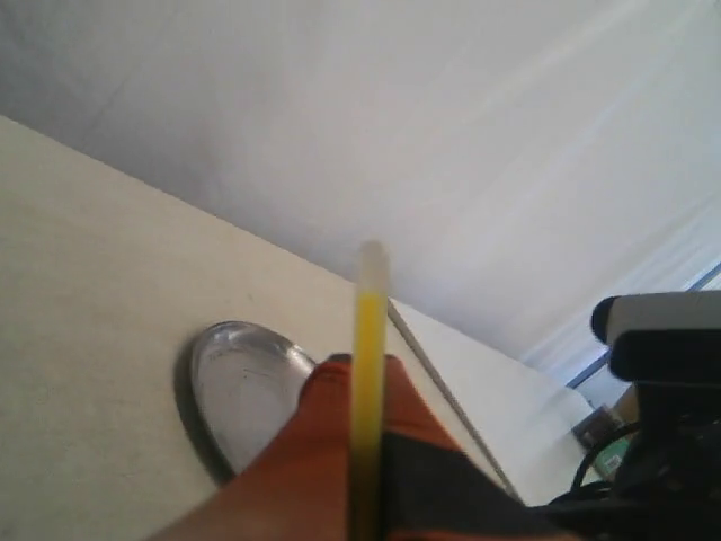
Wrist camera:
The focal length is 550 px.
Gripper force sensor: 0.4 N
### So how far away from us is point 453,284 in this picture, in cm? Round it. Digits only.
153

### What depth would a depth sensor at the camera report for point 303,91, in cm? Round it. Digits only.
93

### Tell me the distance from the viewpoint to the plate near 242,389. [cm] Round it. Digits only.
56

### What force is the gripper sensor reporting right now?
The gripper force sensor reads 0.4 N.

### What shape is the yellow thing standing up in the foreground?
Long, thin and straight

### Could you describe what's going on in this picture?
A pale tabletop meets a plain whitish backdrop, with a shiny metal dish resting on the surface. Blurry orange and black parts and an upright yellow strip with a pale tip fill the foreground. Dark equipment and some clutter can be seen off to the right.

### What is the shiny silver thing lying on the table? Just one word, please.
Plate

